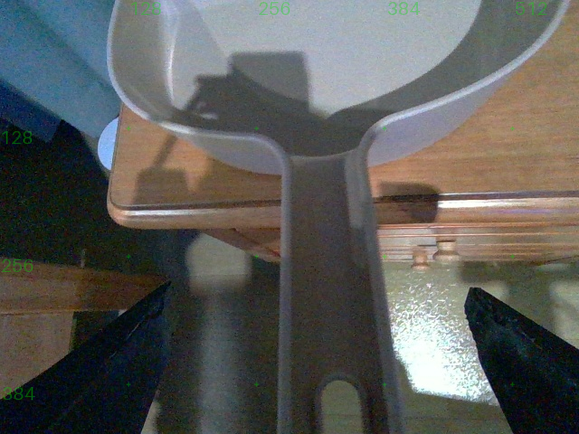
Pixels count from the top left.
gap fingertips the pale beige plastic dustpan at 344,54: 6.2in
